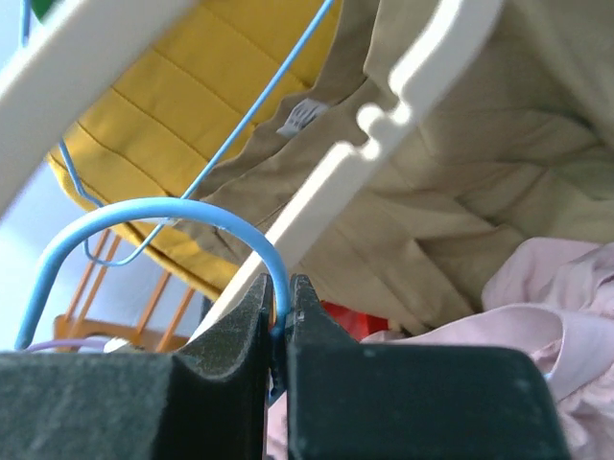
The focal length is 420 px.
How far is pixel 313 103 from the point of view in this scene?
30.0 cm

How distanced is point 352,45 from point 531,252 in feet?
0.826

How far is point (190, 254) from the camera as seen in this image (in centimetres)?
40.5

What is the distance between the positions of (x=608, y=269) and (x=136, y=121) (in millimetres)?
376

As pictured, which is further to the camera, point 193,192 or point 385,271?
point 385,271

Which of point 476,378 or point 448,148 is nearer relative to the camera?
point 476,378

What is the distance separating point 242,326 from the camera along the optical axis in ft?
0.306

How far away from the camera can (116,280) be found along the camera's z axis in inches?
34.35

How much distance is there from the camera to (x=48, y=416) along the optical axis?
1.17 inches

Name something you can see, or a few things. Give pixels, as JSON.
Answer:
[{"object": "blue hanger", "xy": [156, 211]}]

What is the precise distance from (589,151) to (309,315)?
360 millimetres

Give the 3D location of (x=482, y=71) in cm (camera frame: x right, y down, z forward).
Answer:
(10.6, -9.6, 25.1)

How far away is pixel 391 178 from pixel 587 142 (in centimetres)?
16.6

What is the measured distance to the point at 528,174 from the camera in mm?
368

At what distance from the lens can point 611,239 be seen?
341 millimetres

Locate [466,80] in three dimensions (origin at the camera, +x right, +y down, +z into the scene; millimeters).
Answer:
(95, -89, 248)

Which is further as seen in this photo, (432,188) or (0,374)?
(432,188)

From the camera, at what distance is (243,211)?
320mm
